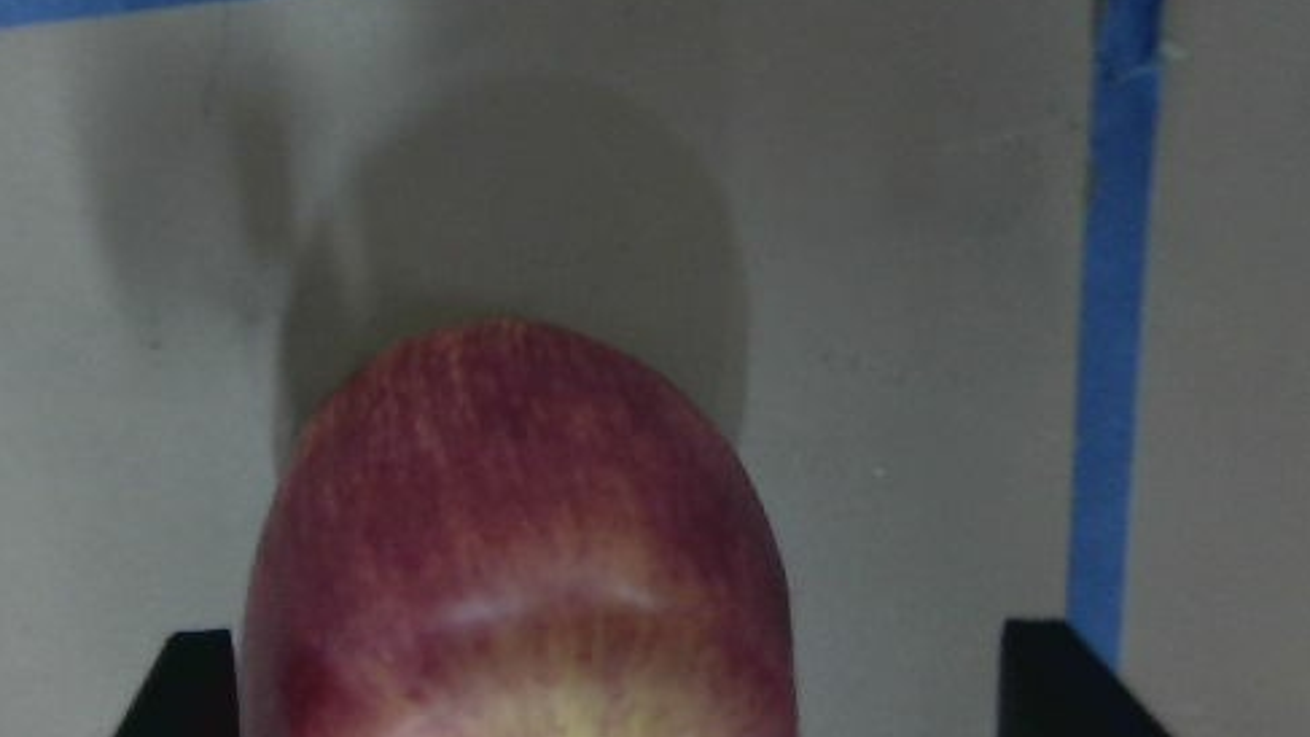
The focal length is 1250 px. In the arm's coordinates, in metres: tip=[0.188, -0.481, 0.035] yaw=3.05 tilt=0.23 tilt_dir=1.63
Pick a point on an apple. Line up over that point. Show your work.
Apple: at (520, 617)
Spot straight below the gripper: (609, 651)
Error right in the image ≈ -0.011 m
Error up in the image ≈ 0.013 m
Image right, in the arm's axes = (cos(yaw), sin(yaw)) = (cos(3.05), sin(3.05)) = (-0.996, 0.091)
Image up, in the arm's axes = (-sin(yaw), cos(yaw)) = (-0.091, -0.996)
Move = error right × image right + error up × image up = -0.011 × (-0.996, 0.091) + 0.013 × (-0.091, -0.996) = (0.010, -0.014) m
New position = tip + move = (0.188, -0.481) + (0.010, -0.014) = (0.198, -0.495) m
Length of the move = √(0.010² + (-0.014)²) = 0.017 m
Lined up before moving (within 0.02 m)? 0.017 < 0.02, so yes
